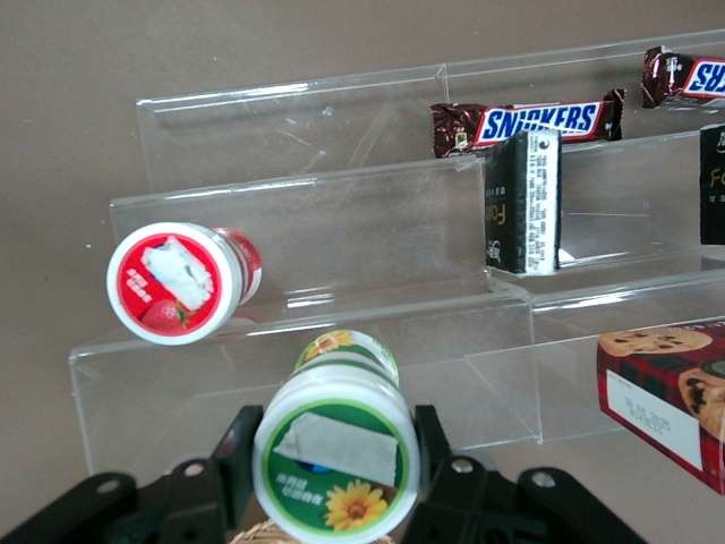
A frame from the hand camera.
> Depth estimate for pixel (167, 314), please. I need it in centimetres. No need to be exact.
Estimated at 19 centimetres.
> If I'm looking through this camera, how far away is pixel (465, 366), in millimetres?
It's roughly 224 millimetres from the lens.
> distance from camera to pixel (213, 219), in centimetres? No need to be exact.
It's about 27 centimetres away.
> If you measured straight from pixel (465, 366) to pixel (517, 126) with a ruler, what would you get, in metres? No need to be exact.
~0.19 metres
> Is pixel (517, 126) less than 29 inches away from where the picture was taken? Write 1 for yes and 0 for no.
1
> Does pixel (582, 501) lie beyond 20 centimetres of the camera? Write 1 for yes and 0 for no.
0
